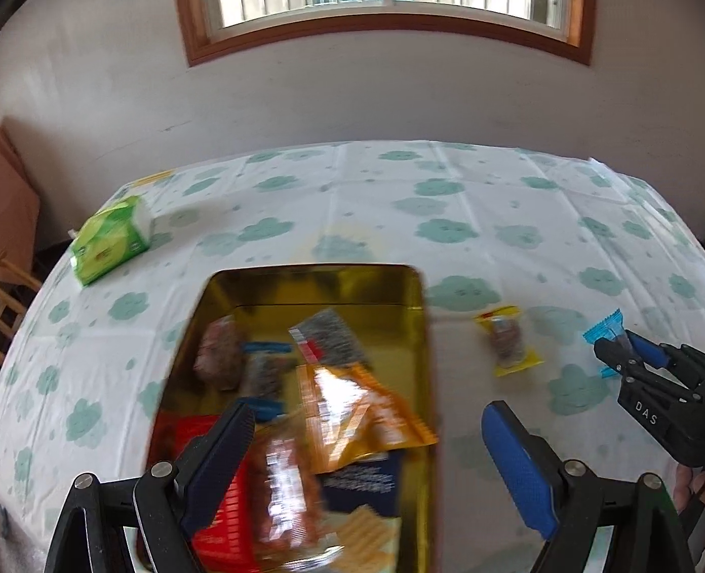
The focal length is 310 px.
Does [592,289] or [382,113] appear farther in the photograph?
[382,113]

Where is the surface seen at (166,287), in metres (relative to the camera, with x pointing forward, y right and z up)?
(0.318, -0.217, 0.004)

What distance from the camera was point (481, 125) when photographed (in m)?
1.023

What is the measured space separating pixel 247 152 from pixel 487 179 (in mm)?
1065

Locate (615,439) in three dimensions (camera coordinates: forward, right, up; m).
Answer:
(0.159, 0.209, -0.116)

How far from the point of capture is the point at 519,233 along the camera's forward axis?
0.329 meters

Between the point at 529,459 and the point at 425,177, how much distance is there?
41.6 cm

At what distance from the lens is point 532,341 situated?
9.10 inches

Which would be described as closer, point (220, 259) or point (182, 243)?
point (220, 259)

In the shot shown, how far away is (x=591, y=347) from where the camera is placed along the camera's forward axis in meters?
0.219

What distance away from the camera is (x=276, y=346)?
0.232 meters

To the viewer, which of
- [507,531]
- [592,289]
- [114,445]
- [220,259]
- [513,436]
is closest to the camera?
[513,436]

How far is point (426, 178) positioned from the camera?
1.381ft

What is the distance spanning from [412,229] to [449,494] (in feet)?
0.873

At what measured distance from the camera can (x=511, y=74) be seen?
0.850m

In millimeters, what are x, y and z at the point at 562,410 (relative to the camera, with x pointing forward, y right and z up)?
(187, 162, -92)

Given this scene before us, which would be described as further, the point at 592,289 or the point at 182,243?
the point at 182,243

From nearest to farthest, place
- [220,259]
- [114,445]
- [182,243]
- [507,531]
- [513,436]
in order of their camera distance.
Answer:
[513,436] → [507,531] → [114,445] → [220,259] → [182,243]

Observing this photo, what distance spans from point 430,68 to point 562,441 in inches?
45.72

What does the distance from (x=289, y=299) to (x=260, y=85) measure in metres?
1.093

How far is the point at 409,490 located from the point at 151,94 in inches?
61.01

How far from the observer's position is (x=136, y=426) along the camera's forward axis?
0.205m

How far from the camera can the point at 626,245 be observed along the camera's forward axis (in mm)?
310
